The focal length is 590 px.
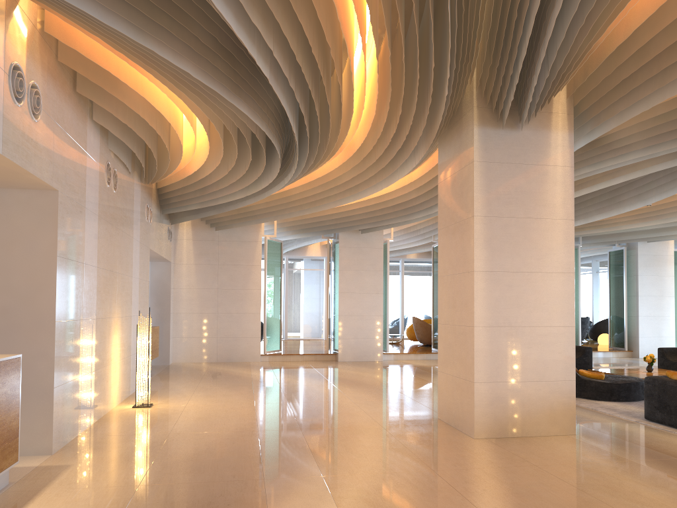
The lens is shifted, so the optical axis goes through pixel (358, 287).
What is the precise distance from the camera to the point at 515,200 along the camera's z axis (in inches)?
265

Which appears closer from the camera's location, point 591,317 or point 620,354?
point 620,354

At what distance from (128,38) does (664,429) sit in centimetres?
707

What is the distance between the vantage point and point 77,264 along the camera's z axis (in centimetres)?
649

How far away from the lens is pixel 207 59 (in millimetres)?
5327

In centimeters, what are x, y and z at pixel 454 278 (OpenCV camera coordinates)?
(118, -11, 722)

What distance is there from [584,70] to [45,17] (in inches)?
211

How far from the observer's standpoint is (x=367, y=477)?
504 cm

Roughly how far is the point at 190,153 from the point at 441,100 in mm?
5452

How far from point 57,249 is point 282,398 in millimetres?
4554

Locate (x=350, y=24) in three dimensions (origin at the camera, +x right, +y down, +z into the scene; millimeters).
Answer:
(-82, -2661, 5934)

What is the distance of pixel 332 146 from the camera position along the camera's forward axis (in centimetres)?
887

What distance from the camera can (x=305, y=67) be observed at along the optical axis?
18.6ft

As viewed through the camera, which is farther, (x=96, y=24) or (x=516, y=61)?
(x=516, y=61)

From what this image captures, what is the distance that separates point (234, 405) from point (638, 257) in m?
14.1

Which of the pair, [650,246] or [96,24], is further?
[650,246]

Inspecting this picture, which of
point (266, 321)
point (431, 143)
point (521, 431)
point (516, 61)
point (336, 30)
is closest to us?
point (516, 61)

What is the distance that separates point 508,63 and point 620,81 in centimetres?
125

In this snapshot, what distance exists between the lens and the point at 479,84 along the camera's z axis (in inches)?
264

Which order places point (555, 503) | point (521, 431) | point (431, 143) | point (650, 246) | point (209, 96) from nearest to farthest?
point (555, 503), point (209, 96), point (521, 431), point (431, 143), point (650, 246)

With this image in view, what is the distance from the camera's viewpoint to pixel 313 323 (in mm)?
23556

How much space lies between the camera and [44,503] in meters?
4.31

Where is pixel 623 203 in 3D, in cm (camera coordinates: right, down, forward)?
(547, -175, 1212)
